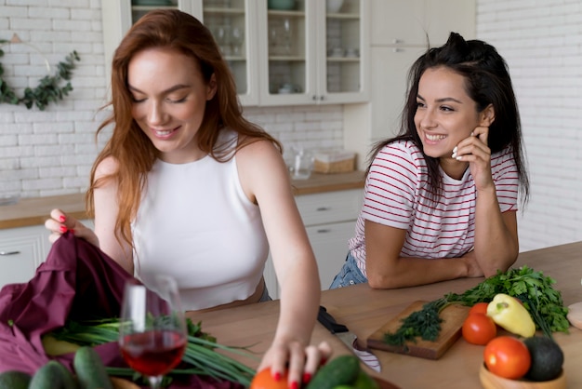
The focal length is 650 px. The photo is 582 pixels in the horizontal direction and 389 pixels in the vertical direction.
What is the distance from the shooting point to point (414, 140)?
218 cm

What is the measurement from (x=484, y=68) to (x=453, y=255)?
63 centimetres

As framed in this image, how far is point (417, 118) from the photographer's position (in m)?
2.11

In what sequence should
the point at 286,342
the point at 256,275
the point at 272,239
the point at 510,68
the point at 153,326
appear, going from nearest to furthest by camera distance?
the point at 153,326
the point at 286,342
the point at 272,239
the point at 256,275
the point at 510,68

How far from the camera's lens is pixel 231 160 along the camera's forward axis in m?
1.81

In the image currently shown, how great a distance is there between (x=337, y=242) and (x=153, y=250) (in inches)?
95.3

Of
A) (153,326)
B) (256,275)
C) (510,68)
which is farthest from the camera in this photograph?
(510,68)

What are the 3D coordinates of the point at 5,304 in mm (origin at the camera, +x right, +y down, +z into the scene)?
(-582, 224, 1319)

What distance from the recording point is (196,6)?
3.81 metres

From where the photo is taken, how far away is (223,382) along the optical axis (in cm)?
114

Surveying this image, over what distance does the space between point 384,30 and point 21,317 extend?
11.9ft

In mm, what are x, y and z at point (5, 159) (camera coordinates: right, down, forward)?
(-1663, -203, 3771)

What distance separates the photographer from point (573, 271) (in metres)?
2.07

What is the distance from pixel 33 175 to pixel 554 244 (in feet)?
11.1

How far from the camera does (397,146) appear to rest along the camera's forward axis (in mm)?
2133

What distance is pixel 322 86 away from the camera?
4309 millimetres

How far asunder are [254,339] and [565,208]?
11.2 ft

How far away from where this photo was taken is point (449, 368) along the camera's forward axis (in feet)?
4.56

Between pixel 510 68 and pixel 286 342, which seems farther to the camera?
pixel 510 68

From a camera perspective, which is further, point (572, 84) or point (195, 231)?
point (572, 84)

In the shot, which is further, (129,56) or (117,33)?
(117,33)

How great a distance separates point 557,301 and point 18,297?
1.27 metres

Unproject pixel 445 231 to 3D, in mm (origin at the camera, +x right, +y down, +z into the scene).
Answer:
(518, 123, 2168)
